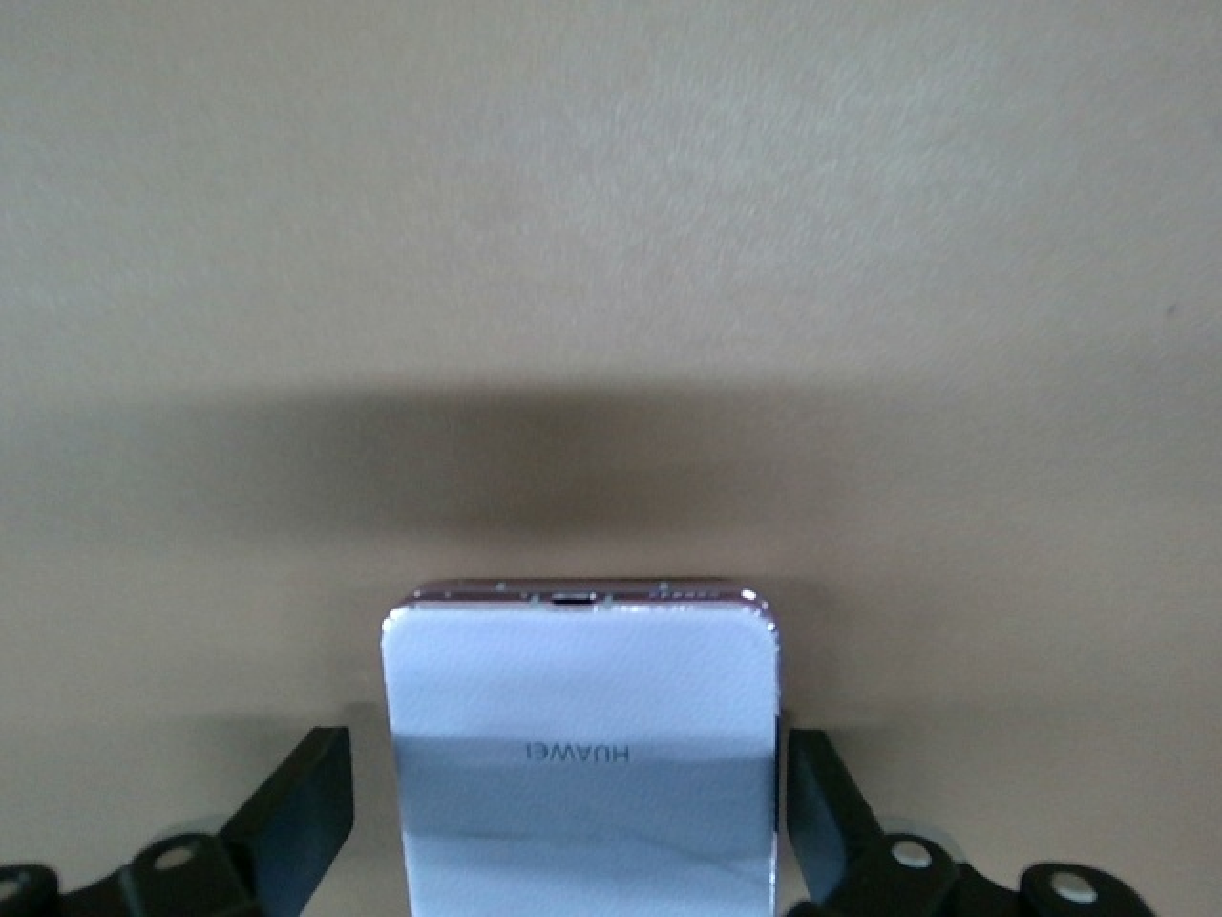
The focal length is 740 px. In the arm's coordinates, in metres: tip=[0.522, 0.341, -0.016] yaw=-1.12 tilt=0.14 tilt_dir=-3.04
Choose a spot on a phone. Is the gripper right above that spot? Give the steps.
Phone: pixel (583, 726)
Spot straight below the gripper: (570, 746)
Gap right in the picture ≈ 0.006 m
Gap up in the picture ≈ 0.019 m
Picture right, in the arm's axes = (cos(yaw), sin(yaw)) = (cos(-1.12), sin(-1.12)) = (0.436, -0.900)
Picture up, in the arm's axes = (-sin(yaw), cos(yaw)) = (0.900, 0.436)
Move = gap right · picture right + gap up · picture up = 0.006 · (0.436, -0.900) + 0.019 · (0.900, 0.436) = (0.020, 0.003) m
Goal = tip + move = (0.522, 0.341) + (0.020, 0.003) = (0.542, 0.344) m
Length of the move = √(0.020² + 0.003²) = 0.02022 m
Lined up (within 0.02 m)? 0.02022 ≥ 0.02, so no
